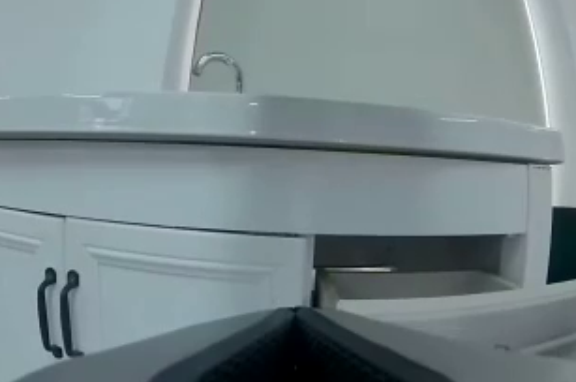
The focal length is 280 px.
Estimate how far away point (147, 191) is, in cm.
29.0
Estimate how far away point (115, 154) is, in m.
0.29
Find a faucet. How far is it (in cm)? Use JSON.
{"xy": [218, 57], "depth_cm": 67.9}
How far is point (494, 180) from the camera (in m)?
0.30
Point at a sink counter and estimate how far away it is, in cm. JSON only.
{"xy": [259, 124], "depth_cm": 28.1}
